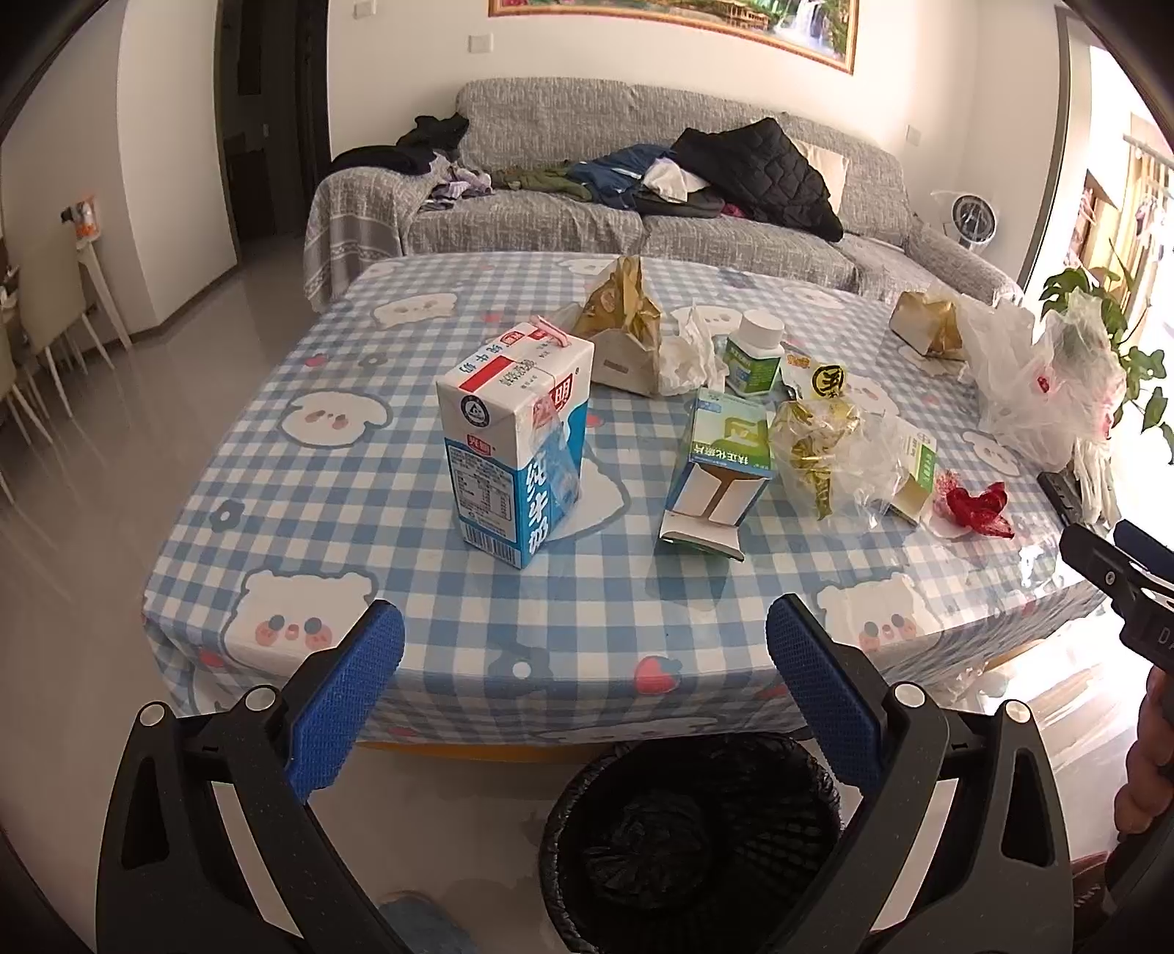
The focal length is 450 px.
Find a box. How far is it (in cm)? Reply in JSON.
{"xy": [507, 478], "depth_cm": 19.3}
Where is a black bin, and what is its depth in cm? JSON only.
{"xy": [682, 846], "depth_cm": 42.6}
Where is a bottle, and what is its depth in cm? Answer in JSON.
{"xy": [756, 349], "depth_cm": 34.2}
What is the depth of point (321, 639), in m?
0.200
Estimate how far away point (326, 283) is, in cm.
102.6
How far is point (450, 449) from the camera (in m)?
0.197
